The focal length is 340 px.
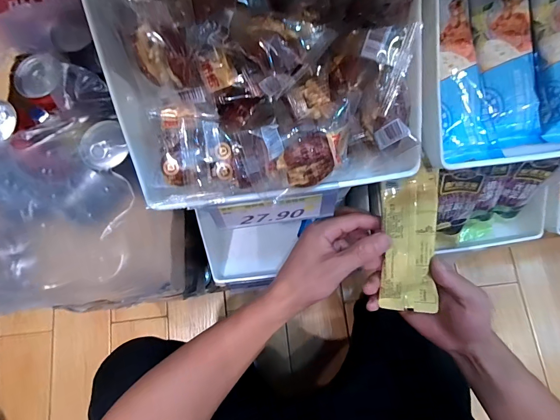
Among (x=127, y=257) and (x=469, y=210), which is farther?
(x=469, y=210)

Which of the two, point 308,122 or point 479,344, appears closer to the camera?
point 308,122

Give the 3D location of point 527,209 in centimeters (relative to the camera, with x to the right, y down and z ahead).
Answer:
(32.8, 0.0, 44.8)

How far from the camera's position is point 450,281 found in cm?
33.3

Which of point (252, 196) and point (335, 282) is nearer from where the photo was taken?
point (252, 196)

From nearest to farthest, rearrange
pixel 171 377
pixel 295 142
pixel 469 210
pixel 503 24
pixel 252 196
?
1. pixel 295 142
2. pixel 252 196
3. pixel 503 24
4. pixel 171 377
5. pixel 469 210

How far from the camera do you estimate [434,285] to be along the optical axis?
0.345 m

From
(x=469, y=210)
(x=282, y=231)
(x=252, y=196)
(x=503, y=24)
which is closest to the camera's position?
(x=252, y=196)

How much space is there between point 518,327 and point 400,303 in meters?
0.732

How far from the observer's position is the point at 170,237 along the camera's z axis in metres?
0.407

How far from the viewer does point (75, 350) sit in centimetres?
88.0

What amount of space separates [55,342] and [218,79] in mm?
936

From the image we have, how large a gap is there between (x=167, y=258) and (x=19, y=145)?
0.188m

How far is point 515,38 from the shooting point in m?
0.276

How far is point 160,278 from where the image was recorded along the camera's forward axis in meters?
0.389

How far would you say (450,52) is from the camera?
265 mm

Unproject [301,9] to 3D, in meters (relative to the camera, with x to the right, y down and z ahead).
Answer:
(0.015, -0.142, 0.240)

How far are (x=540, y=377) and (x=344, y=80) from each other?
3.231 feet

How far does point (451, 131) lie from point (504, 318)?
82.4 cm

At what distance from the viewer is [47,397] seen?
851 millimetres

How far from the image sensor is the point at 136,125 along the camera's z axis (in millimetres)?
247

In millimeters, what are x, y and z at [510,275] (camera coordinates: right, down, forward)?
(606, 173, 888)

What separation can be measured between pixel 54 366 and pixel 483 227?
102.3cm
